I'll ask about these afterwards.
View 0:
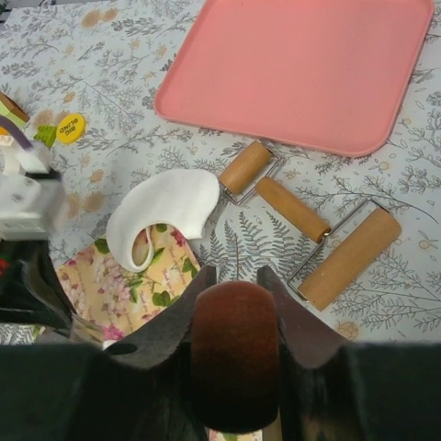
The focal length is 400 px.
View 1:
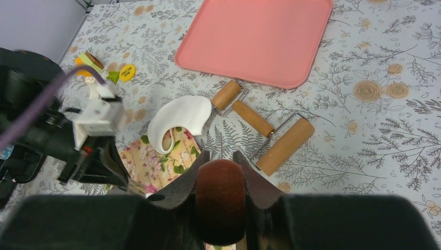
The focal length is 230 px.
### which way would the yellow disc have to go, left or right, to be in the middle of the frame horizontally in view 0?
Right

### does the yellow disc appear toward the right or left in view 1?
Left

